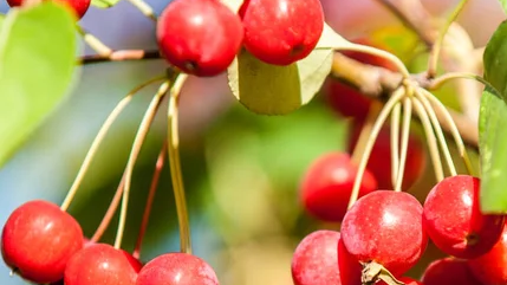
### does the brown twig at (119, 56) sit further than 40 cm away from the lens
no

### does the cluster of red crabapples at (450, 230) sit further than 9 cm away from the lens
yes

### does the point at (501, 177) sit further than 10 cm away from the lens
yes

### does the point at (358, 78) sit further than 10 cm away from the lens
yes

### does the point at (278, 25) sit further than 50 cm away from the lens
no

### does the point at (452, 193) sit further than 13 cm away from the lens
yes

